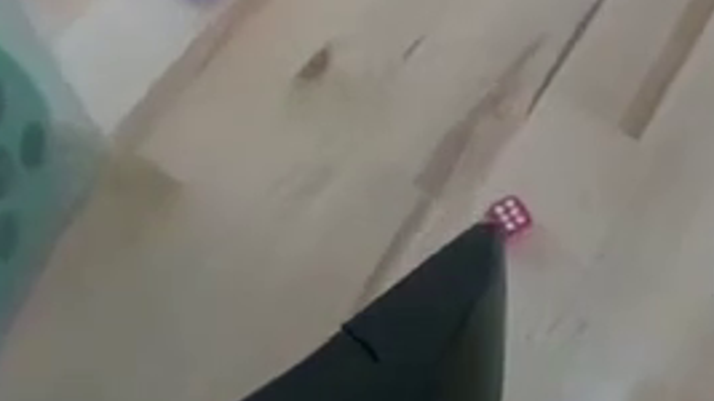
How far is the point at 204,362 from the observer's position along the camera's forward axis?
32.7cm

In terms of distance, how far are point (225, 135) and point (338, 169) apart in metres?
0.046

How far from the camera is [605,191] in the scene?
1.097ft

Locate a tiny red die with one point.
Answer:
(509,215)

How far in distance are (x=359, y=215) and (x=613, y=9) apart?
14.2cm

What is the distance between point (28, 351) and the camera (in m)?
0.335

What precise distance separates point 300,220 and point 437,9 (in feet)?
0.350

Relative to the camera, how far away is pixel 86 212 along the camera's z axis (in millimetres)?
350

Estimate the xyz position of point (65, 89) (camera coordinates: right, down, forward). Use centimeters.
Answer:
(-10.5, -4.2, 34.5)

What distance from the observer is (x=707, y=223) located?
32.6 cm

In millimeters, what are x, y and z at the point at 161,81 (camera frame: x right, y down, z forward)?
(-76, -48, 365)

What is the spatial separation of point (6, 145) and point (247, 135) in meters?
0.086

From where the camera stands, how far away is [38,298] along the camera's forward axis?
0.341 metres

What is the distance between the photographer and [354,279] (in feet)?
1.089

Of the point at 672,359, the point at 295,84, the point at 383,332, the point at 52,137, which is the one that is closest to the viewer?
the point at 383,332

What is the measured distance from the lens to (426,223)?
0.337 metres

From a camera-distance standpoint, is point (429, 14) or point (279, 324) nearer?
point (279, 324)

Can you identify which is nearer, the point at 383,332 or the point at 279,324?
the point at 383,332
